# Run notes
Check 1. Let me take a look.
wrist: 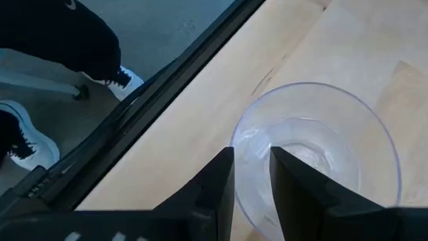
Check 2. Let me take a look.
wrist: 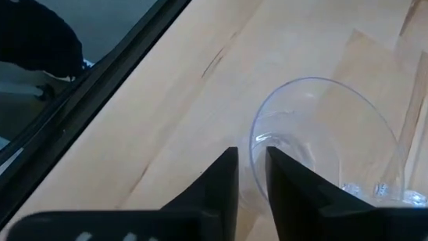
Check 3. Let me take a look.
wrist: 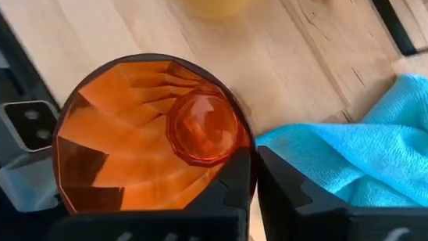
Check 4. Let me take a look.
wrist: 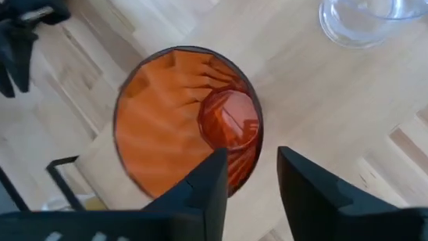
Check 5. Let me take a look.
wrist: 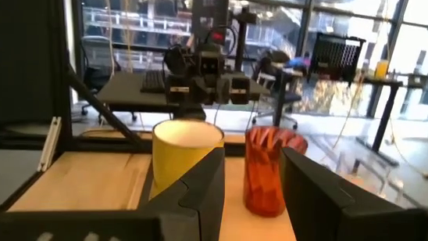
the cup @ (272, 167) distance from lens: 35 cm.
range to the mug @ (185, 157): 30 cm.
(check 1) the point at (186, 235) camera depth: 4 cm.
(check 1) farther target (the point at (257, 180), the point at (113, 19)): The point at (113, 19).
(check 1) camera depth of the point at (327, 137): 21 cm.
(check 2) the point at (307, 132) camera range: 20 cm.
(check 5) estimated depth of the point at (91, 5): 382 cm.
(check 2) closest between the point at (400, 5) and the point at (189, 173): The point at (189, 173).
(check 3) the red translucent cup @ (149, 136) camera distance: 13 cm.
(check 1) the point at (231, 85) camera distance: 21 cm.
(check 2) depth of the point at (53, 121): 18 cm.
